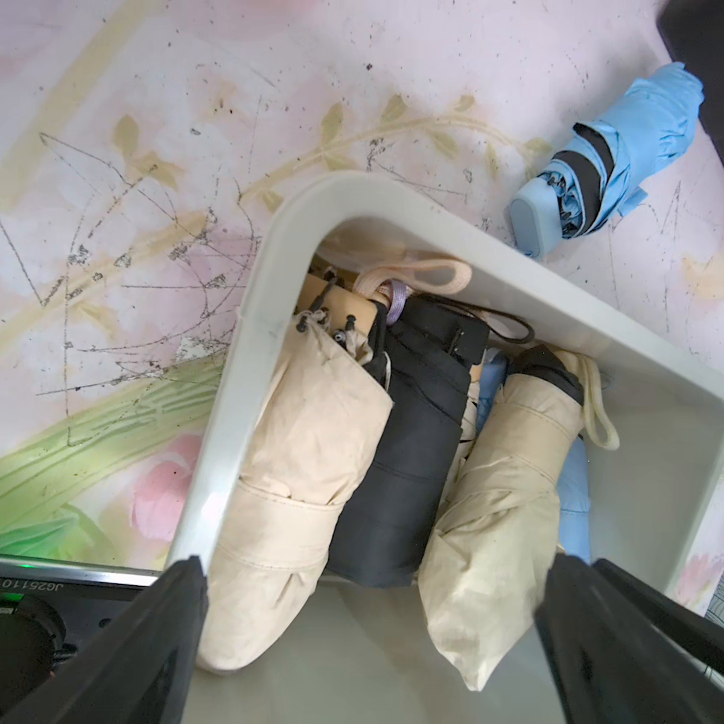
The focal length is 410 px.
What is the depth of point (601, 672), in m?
0.079
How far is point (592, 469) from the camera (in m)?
0.313
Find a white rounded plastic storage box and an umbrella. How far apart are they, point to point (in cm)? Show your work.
White rounded plastic storage box: at (672, 403), depth ≈ 26.3 cm
Umbrella: at (326, 408), depth ≈ 15.6 cm
Difference across the image ≈ 21.2 cm
Depth difference = 26.3 − 15.6 = 10.7 cm
Straight-line distance = √(difference across the image² + depth difference²) = √(21.2² + 10.7²) = 23.7 cm
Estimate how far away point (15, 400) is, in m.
0.216
